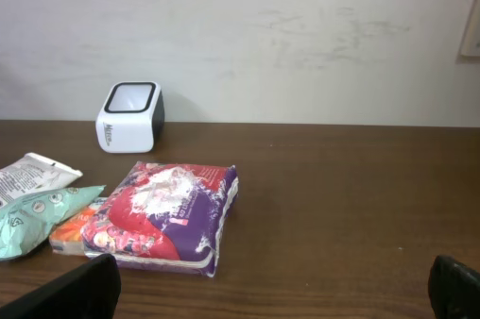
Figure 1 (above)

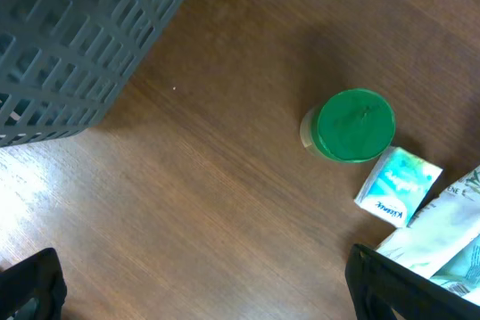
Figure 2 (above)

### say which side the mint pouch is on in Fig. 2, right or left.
Right.

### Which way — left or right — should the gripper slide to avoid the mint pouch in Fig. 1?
Right.

